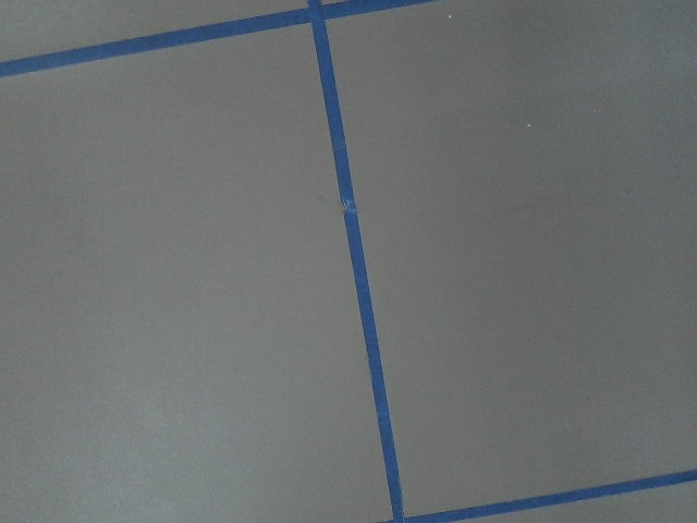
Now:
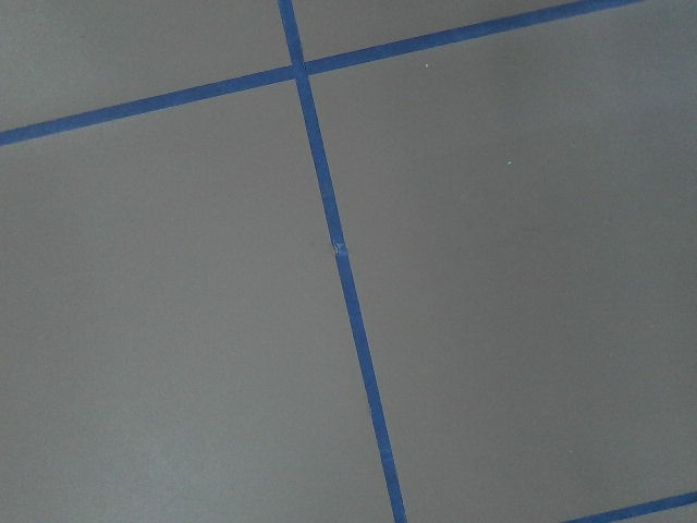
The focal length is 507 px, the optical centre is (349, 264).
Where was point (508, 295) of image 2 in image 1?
[518, 264]
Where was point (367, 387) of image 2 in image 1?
[368, 349]
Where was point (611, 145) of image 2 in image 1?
[636, 114]
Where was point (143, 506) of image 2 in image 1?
[136, 455]
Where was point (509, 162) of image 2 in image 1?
[529, 126]
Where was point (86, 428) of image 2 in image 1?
[81, 375]
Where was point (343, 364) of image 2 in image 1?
[345, 324]
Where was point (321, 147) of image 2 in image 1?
[336, 98]
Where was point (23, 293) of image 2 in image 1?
[19, 234]
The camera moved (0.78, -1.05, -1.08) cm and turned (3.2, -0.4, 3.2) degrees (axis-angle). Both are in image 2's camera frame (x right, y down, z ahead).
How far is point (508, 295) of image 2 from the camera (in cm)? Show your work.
In image 1: (518, 264)
Lens distortion: small
With the camera's turn undone = (518, 264) rotated by (-3.2, 0.4, -3.2) degrees = (523, 283)
Shift in x = 523 - 508 = 15 px
Pixels from centre = 523 - 349 = 174 px
Depth = (focal length * move right - pixels from centre * move ahead) / shift = (507 * 0.78 - 174 * (-1.08)) / 15 = (395.46 - (-187.92)) / 15 = 583.38 / 15 = 38.9 cm
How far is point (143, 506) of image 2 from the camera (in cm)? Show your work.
In image 1: (136, 455)
Lens distortion: small
With the camera's turn undone = (136, 455) rotated by (-3.2, 0.4, -3.2) degrees = (147, 499)
Shift in y = 499 - 506 = -7 px, too small to triangulate
Depth: about 40.7 cm
